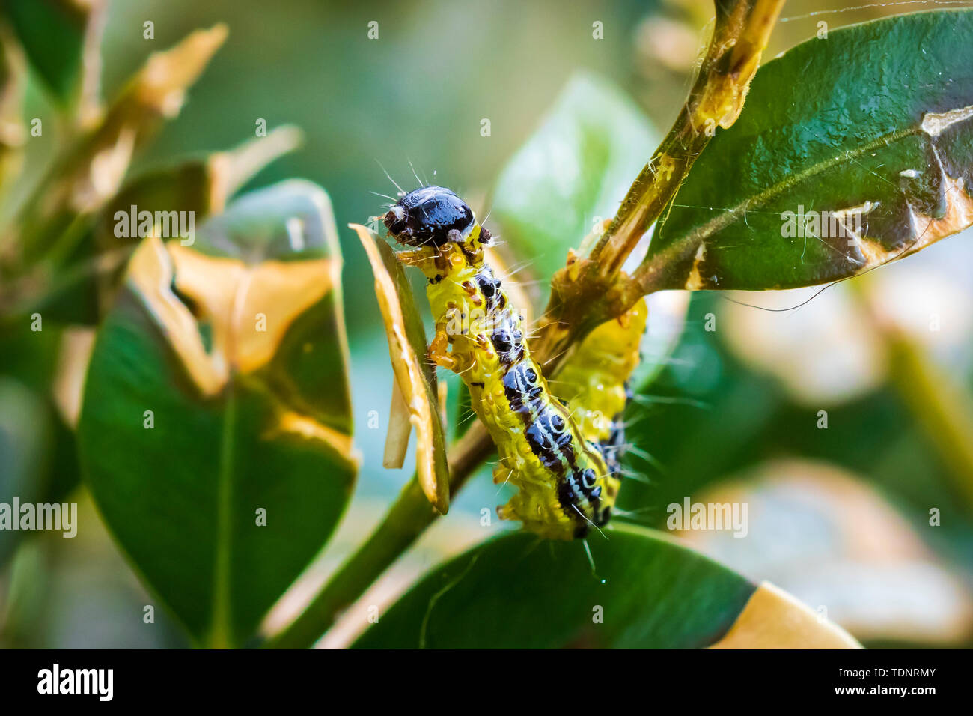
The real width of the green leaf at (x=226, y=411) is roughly 0.9 centimetres.
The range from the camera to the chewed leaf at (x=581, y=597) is 3.4 centimetres.
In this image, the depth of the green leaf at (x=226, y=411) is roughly 3.5 centimetres.
